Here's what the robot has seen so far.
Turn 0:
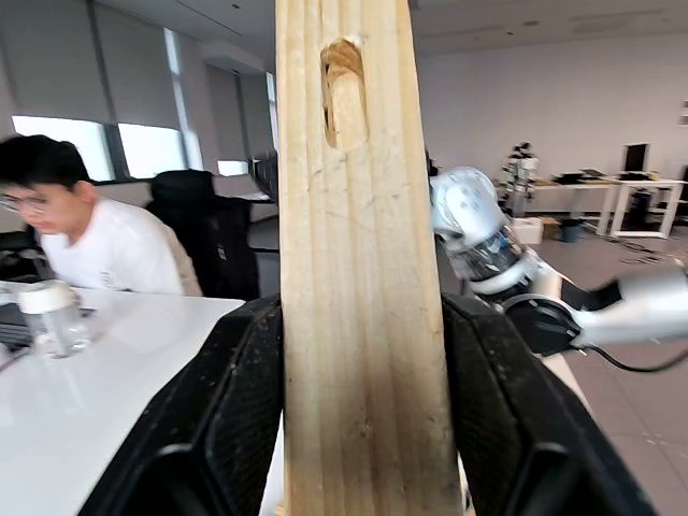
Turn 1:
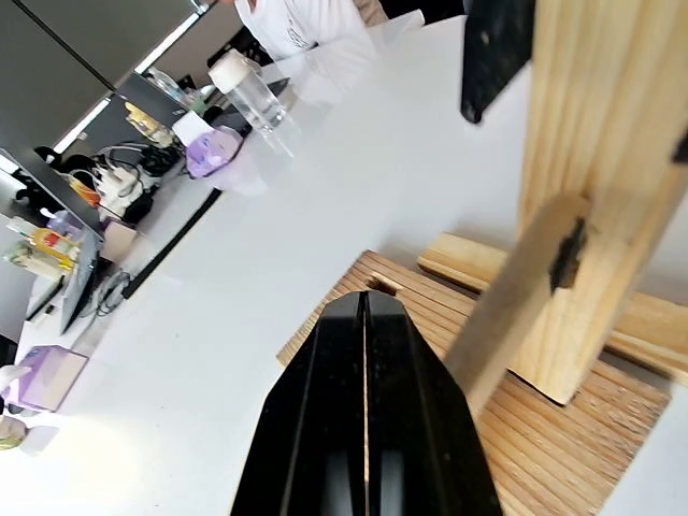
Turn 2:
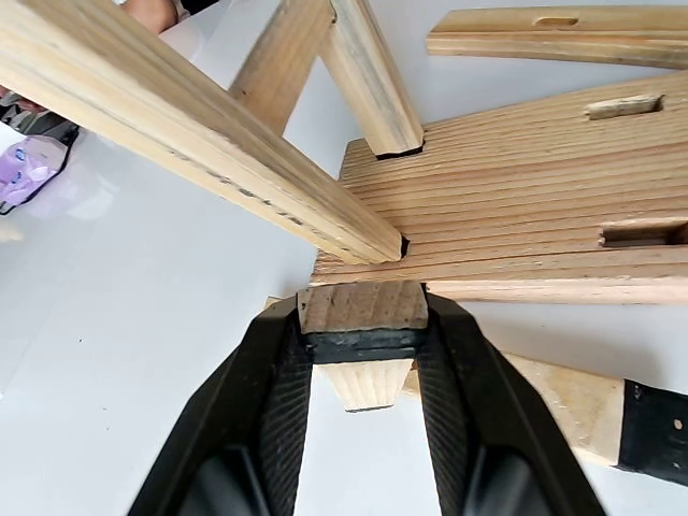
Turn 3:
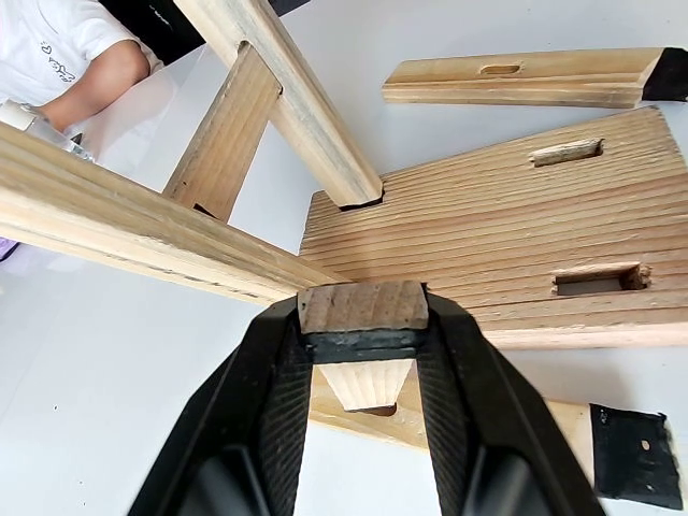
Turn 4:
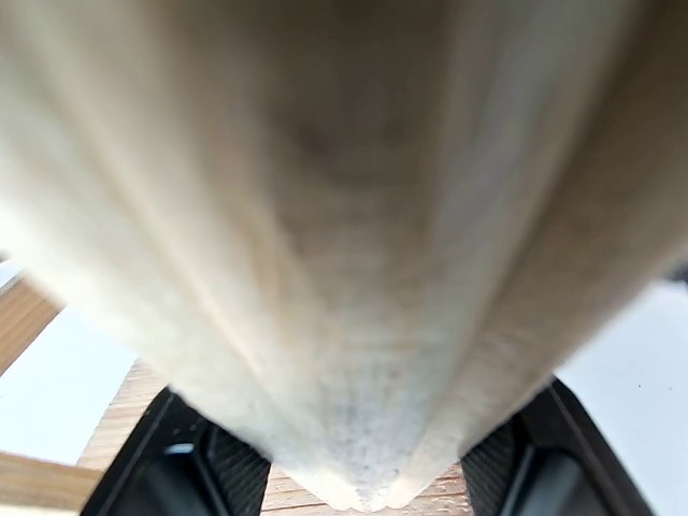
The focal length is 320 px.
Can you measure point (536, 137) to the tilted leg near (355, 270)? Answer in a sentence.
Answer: I get 1.0 inches.
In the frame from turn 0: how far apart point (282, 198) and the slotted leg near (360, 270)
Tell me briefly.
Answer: Around 1.1 inches.
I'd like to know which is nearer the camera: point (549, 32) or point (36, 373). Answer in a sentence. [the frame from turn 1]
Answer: That's point (549, 32).
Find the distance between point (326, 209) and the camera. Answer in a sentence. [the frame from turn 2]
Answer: The camera is 5.5 inches from point (326, 209).
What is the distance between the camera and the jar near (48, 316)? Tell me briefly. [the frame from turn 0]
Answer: Approximately 25.0 inches.
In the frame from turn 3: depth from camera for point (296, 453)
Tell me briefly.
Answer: 3.0 inches, roughly.
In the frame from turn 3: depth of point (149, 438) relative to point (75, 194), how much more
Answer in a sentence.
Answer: Point (149, 438) is farther by 6.7 inches.
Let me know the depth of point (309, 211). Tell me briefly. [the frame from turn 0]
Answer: About 3.2 inches.
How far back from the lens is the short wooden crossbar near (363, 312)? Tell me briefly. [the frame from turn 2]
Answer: Somewhere near 3.3 inches.
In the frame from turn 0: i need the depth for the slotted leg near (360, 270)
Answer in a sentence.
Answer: The depth is 3.1 inches.
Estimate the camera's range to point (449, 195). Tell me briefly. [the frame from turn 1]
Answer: Estimated at 12.7 inches.
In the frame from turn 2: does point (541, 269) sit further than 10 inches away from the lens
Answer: No.
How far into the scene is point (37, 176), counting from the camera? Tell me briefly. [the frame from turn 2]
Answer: Looks like 23.2 inches.
